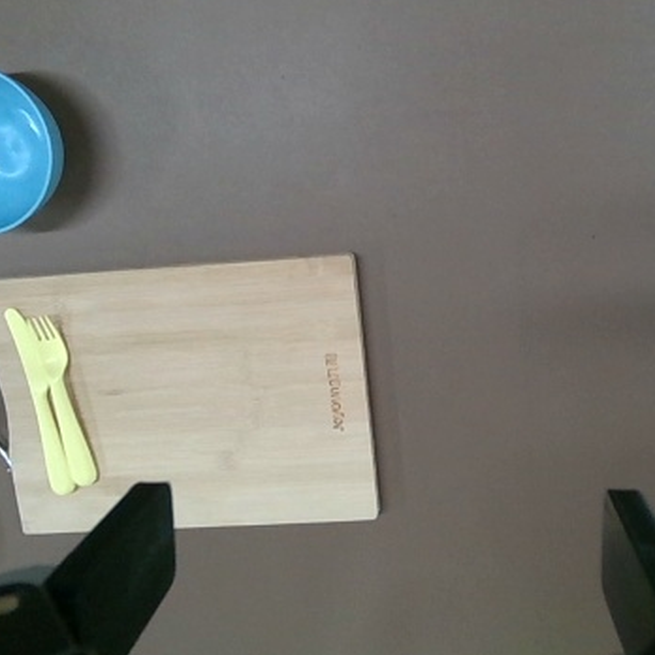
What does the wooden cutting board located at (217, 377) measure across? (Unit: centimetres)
about 32.5 cm
